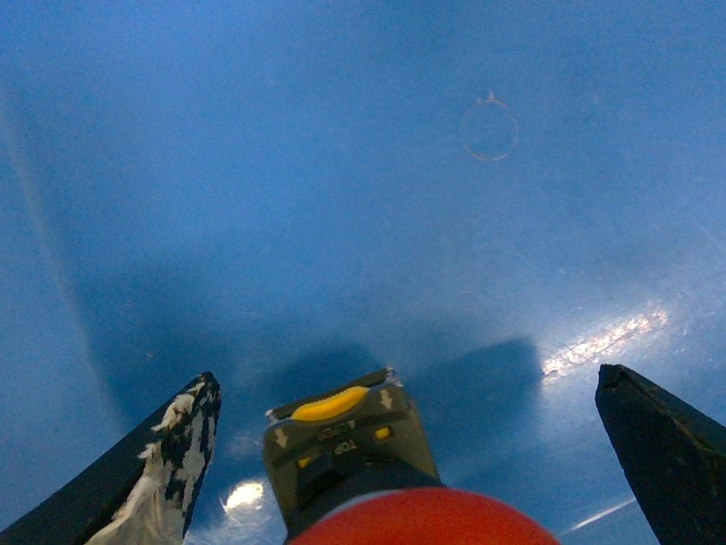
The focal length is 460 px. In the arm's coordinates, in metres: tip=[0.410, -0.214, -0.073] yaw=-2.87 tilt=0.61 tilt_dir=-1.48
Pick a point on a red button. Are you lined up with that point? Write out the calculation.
Red button: pixel (422, 519)
Going straight down, the gripper lands at: (412, 389)
Error right in the image ≈ -0.008 m (measured parallel to the ground, though from here the point appears right of the landing spot)
Error up in the image ≈ -0.009 m
Image right, in the arm's axes = (cos(yaw), sin(yaw)) = (cos(-2.87), sin(-2.87)) = (-0.963, -0.268)
Image up, in the arm's axes = (-sin(yaw), cos(yaw)) = (0.268, -0.963)
Move = error right × image right + error up × image up = -0.008 × (-0.963, -0.268) + (-0.009) × (0.268, -0.963) = (0.005, 0.011) m
New position = tip + move = (0.410, -0.214) + (0.005, 0.011) = (0.415, -0.203) m
Length of the move = √(0.005² + 0.011²) = 0.012 m
Lined up (within 0.02 m)? 0.012 < 0.02, so yes
